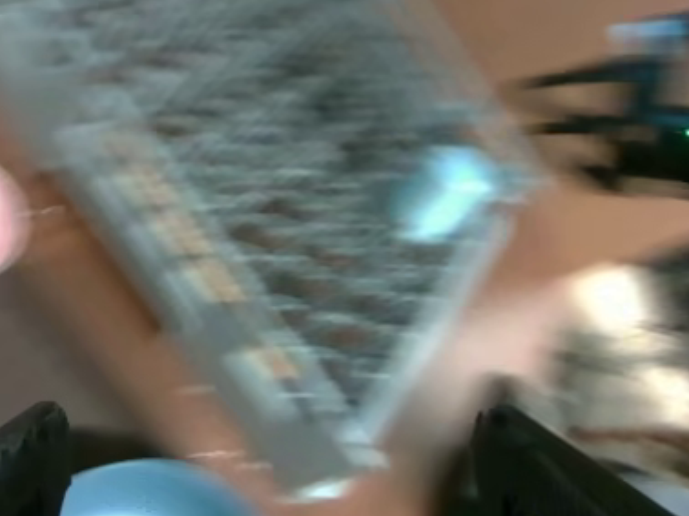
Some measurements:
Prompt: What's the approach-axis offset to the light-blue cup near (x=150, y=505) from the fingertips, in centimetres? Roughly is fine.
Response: It's 18 cm.

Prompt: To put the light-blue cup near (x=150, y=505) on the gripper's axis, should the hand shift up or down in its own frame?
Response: It's down in the gripper's frame.

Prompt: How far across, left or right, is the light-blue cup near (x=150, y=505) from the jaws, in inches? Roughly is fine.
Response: Maybe 3 in left.

